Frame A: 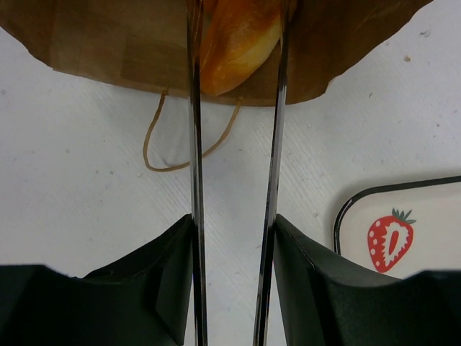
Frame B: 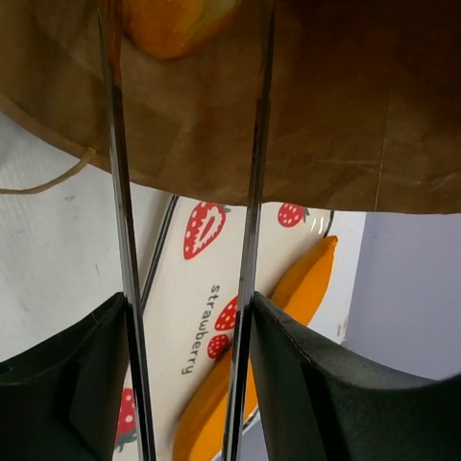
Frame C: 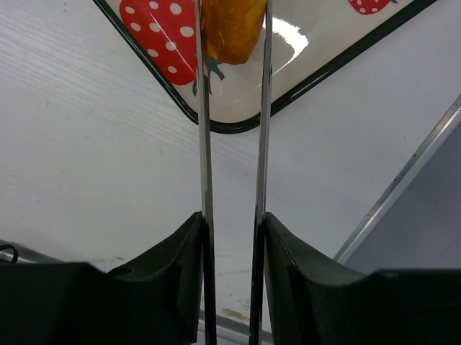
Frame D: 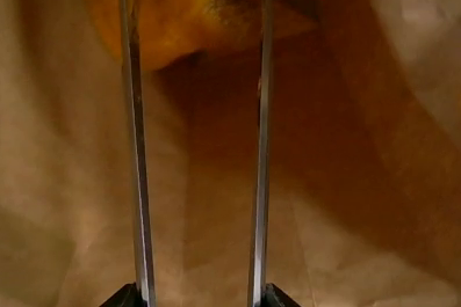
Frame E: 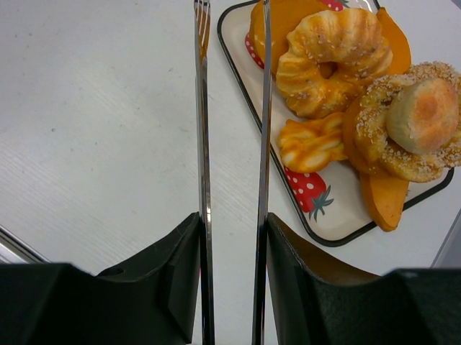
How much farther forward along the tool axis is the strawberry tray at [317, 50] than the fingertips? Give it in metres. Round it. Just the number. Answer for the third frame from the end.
0.13
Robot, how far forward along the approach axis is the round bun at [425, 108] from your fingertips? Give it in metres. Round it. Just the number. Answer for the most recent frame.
0.10
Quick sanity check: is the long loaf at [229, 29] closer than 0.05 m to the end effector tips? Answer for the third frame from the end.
Nope
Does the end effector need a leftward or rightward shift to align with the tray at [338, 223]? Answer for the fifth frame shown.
right
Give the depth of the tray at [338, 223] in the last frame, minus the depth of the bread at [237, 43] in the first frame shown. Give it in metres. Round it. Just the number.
0.17
